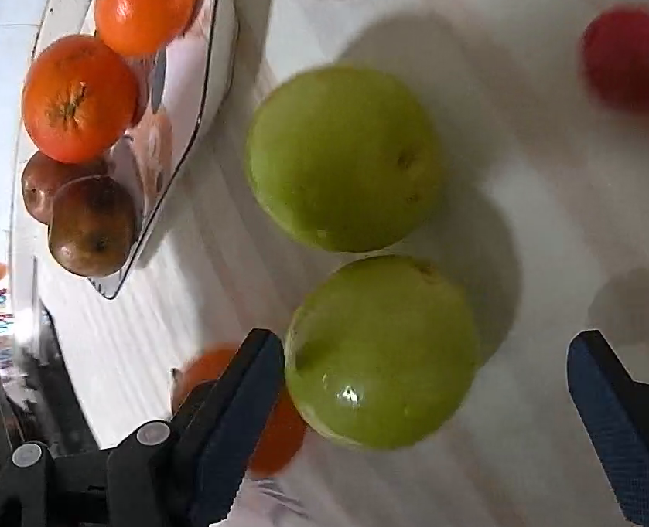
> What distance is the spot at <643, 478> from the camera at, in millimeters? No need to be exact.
58
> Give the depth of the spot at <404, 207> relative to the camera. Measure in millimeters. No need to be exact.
118
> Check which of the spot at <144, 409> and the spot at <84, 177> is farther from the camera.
spot at <144, 409>
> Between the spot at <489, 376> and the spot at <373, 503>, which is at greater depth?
spot at <373, 503>
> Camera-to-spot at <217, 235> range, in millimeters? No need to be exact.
239
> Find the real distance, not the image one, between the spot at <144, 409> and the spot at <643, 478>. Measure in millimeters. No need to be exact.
413
